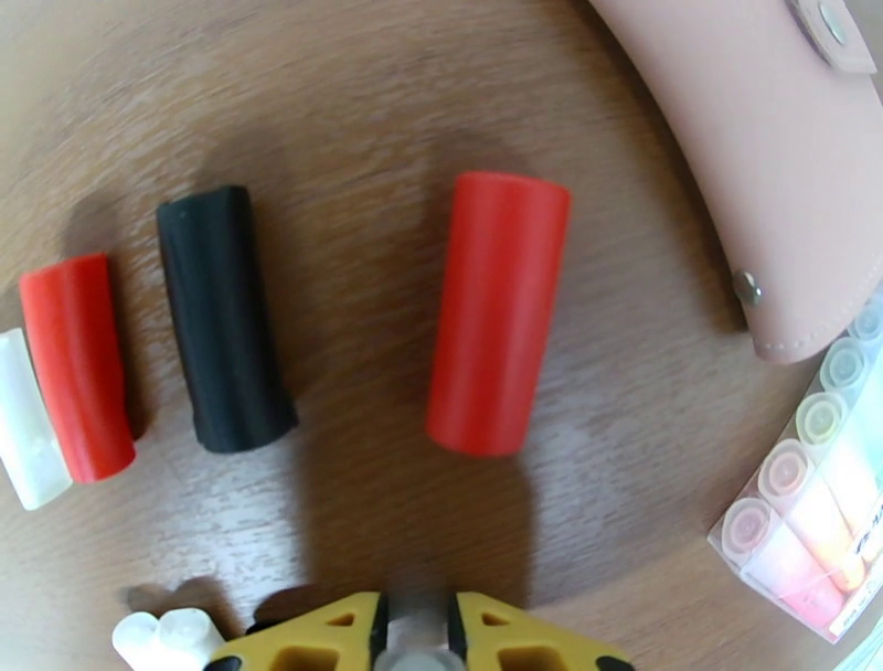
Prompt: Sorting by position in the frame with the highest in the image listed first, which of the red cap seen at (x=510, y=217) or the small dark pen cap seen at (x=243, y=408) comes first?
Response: the red cap

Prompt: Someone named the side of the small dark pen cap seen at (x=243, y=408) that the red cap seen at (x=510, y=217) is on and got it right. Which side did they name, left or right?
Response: right

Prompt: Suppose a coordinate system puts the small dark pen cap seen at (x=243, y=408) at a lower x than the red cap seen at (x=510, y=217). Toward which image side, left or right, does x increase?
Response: right

